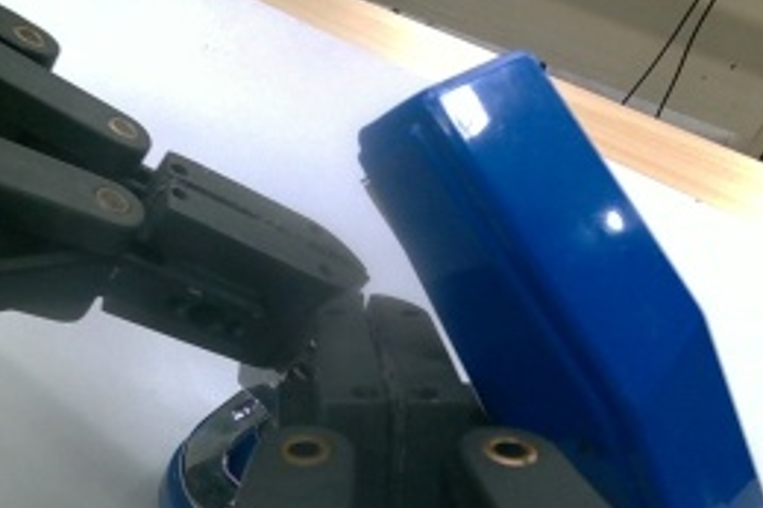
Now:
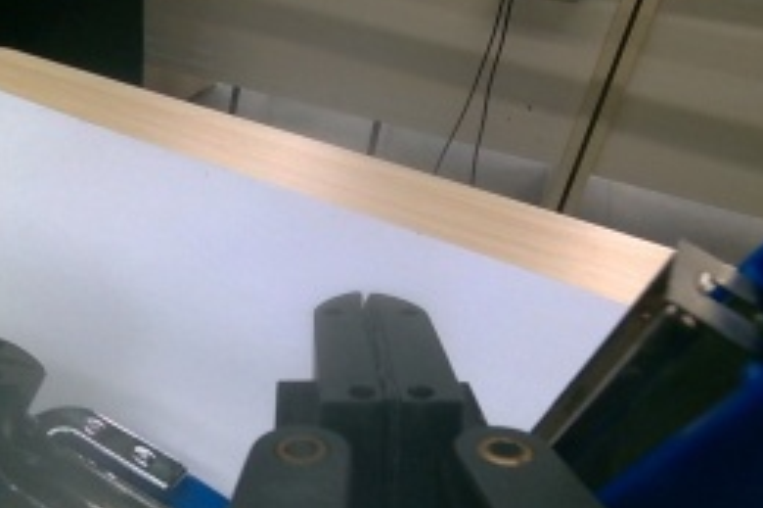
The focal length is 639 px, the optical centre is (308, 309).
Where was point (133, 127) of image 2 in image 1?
[345, 37]
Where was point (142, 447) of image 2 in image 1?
hidden
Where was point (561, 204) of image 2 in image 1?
hidden
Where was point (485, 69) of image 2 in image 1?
[692, 17]
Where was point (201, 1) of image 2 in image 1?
out of view
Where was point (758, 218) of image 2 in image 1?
out of view
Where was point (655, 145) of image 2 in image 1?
out of view
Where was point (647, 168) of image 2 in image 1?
out of view
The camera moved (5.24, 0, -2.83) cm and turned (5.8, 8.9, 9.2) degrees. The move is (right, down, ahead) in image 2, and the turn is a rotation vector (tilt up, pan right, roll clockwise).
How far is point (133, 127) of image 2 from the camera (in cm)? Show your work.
Match in image 1: (345, 37)
Lens distortion: small
Corrected for the turn = (345, 37) rotated by (-5.8, -8.9, -9.2) degrees = (209, 114)
Disparity in x = 209 − 133 = 76 px
Pixels from centre = 209 − 308 = -99 px
Depth = (focal length × move right − pixels from centre × move ahead) / disparity = (639 × 5.24 − (-99) × (-2.83)) / 76 = (3348.36 − 280.17) / 76 = 3068.19 / 76 = 40.4 cm
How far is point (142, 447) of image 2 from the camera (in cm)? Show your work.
Match in image 1: hidden, so can't triangulate
Estimated depth ≈ 16.9 cm
